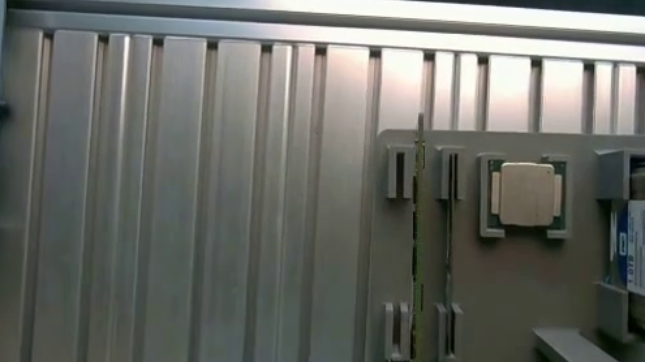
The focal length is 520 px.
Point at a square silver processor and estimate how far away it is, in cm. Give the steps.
Pixel: (527, 186)
Edges: (494, 194), (560, 194)
Size in the image = 560 - 494 = 66 px
True size ≈ 4.6 cm
Depth = focal length · true size / size in the image = 520 · 4.6 / 66 = 36.2 cm
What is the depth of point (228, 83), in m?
0.374
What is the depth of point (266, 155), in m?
0.373
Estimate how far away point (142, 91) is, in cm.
37.2
